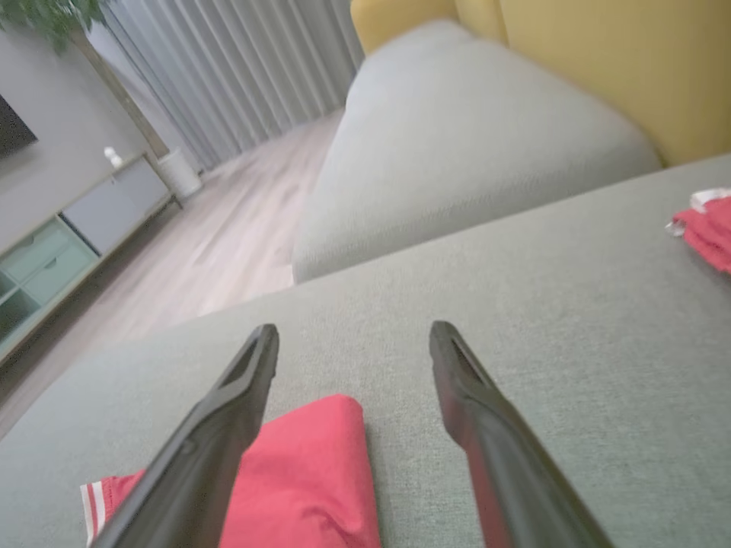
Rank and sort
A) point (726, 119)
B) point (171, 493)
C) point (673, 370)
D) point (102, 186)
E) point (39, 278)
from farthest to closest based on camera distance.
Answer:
point (102, 186) > point (39, 278) > point (726, 119) > point (673, 370) > point (171, 493)

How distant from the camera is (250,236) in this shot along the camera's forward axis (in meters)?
1.84

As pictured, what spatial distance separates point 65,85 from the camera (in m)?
2.67

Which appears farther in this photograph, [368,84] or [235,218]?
[235,218]

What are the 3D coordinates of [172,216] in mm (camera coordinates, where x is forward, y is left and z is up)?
(2993, 1562, 465)

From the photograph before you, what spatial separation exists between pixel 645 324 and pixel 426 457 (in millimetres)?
157

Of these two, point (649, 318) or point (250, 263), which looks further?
point (250, 263)

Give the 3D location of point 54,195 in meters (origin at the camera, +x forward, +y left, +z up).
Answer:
(2.358, 2.037, 0.521)

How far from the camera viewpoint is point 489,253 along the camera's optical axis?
13.95 inches

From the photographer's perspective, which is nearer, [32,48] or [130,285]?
[130,285]

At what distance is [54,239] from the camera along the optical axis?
1.97 meters

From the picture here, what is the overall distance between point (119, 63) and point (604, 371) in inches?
167.26

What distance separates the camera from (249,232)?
6.253 ft

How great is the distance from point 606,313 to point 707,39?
385mm

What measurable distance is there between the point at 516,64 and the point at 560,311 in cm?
81.6

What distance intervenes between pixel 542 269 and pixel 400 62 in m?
1.48

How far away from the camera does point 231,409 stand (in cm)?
7.5

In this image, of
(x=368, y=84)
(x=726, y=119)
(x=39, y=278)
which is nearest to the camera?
(x=726, y=119)

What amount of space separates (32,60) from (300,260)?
10.463ft

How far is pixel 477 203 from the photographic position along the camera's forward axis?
1.762ft

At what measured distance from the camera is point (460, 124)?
2.291ft

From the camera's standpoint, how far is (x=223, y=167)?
3.67 m

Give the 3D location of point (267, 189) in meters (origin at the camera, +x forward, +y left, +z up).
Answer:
(2.391, 0.621, 0.535)
